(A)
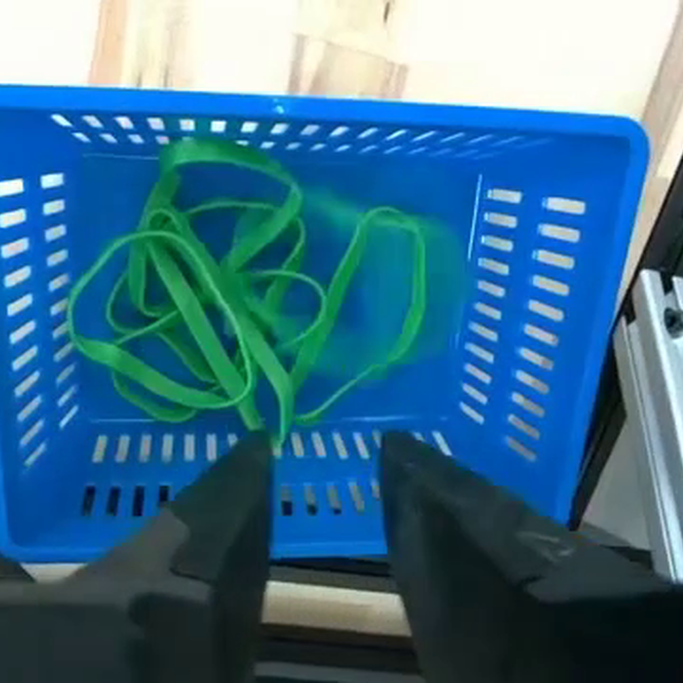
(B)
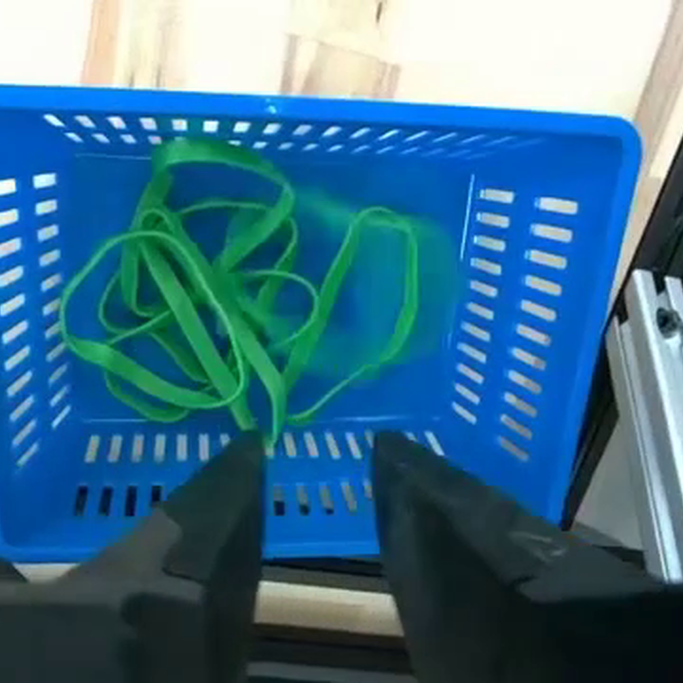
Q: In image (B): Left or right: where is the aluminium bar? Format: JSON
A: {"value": "right"}
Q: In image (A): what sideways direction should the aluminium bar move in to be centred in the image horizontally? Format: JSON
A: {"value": "left"}
